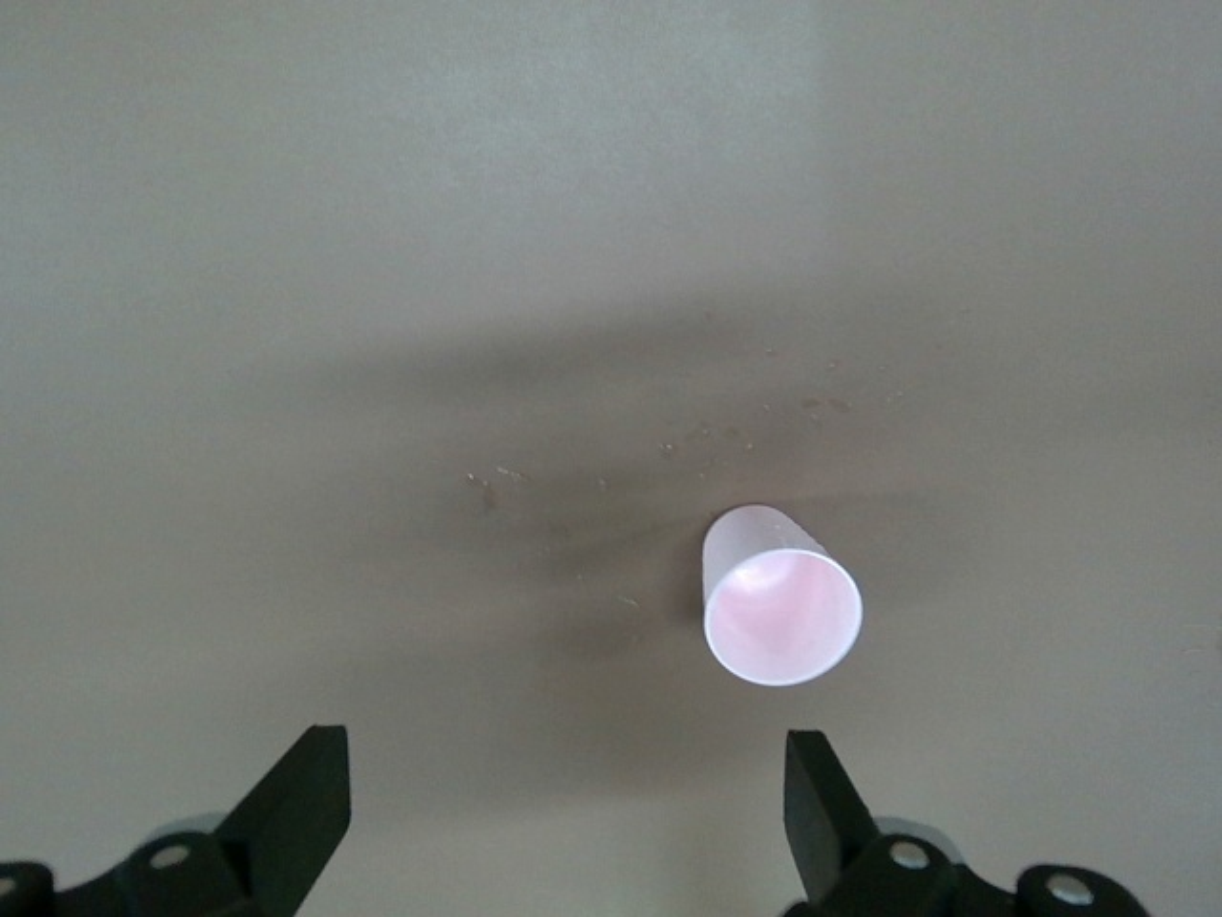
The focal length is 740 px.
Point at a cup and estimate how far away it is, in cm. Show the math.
Position in the image: (795, 631)
Endpoints: (704, 538), (833, 666)
Apparent span = sqrt((833 - 704)^2 + (666 - 538)^2) = 182 px
Real span ≈ 9.4 cm
Depth = focal length * real span / apparent span = 740 * 9.4 / 182 = 38.2 cm
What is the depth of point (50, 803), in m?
0.469
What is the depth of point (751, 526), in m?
0.394
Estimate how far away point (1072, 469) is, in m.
0.429
